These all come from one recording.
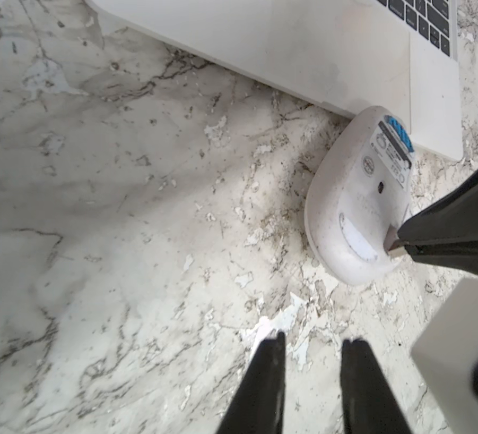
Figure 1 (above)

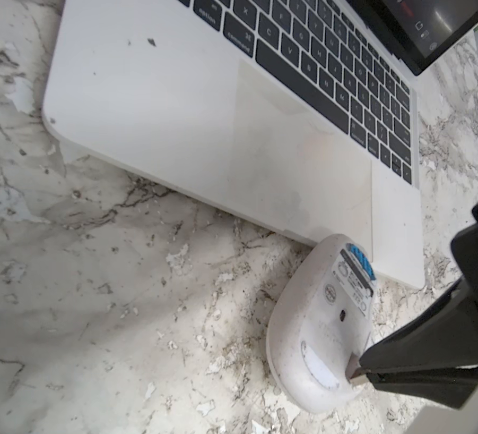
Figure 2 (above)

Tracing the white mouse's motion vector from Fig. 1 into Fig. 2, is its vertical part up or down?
Down.

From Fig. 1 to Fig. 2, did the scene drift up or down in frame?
Down.

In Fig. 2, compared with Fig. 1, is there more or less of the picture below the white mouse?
Less.

